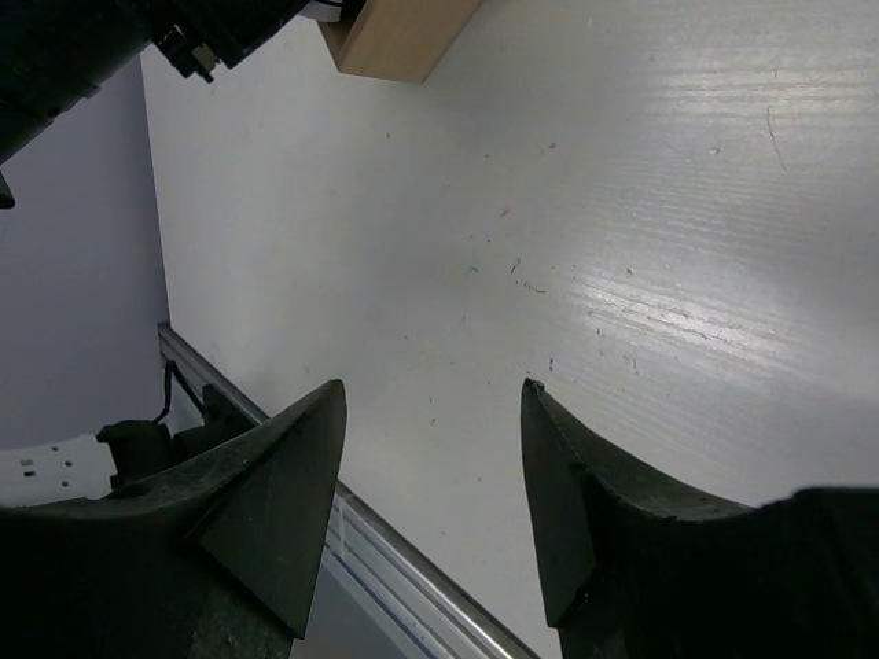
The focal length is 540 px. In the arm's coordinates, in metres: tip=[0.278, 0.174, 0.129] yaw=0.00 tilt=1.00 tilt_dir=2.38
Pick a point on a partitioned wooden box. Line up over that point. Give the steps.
Partitioned wooden box: pixel (394, 40)
Spot straight below the gripper: (653, 324)
Error right in the image ≈ -0.121 m
Error up in the image ≈ 0.123 m
Image right, in the arm's axes = (cos(yaw), sin(yaw)) = (cos(0.00), sin(0.00)) = (1.000, 0.000)
Image up, in the arm's axes = (-sin(yaw), cos(yaw)) = (0.000, 1.000)
Move = error right × image right + error up × image up = -0.121 × (1.000, 0.000) + 0.123 × (0.000, 1.000) = (-0.121, 0.123) m
New position = tip + move = (0.278, 0.174) + (-0.121, 0.123) = (0.157, 0.297) m
Distance to move = √((-0.121)² + 0.123²) = 0.173 m
Lined up already (within 0.02 m)? 0.173 ≥ 0.02, so no
